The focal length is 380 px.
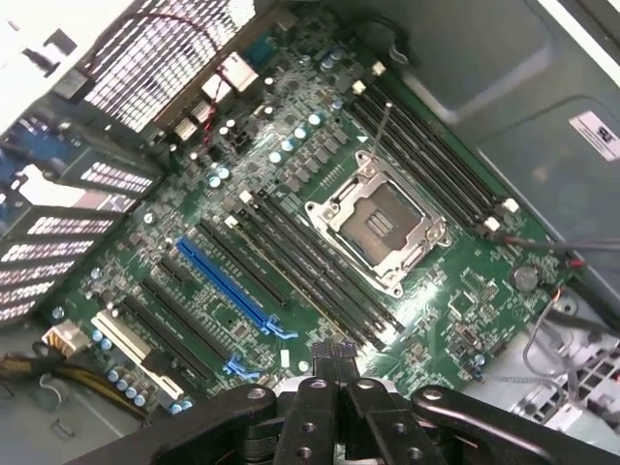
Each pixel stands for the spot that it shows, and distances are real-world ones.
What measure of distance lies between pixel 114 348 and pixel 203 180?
0.473ft

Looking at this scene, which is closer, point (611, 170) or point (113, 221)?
point (611, 170)

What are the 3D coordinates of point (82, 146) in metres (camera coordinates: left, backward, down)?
(0.109, -0.183, -0.044)

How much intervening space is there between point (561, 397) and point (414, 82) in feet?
0.912

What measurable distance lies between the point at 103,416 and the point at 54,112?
209 mm

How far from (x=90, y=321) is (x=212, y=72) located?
0.207 m

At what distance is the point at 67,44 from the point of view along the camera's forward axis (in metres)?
0.141

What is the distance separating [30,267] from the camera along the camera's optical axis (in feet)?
0.752

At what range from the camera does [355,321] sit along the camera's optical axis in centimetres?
29.5

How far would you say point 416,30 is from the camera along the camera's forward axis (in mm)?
245

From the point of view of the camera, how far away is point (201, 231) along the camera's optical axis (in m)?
0.284

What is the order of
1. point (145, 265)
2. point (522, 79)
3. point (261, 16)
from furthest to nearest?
point (145, 265)
point (261, 16)
point (522, 79)

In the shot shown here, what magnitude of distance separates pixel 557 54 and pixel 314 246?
186mm

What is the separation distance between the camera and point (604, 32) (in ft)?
0.495

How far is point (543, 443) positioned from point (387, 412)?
1.29 inches

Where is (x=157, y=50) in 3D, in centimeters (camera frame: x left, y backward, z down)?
(8.1, -20.3, -10.0)

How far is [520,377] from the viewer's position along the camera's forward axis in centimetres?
31.3

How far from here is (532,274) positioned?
11.78 inches

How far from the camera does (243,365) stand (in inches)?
11.68

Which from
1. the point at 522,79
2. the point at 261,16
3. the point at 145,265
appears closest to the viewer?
the point at 522,79

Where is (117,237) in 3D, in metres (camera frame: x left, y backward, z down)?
(0.147, -0.291, 0.000)

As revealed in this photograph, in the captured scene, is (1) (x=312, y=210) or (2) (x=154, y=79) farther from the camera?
(1) (x=312, y=210)

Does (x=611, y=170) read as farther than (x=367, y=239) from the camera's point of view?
No
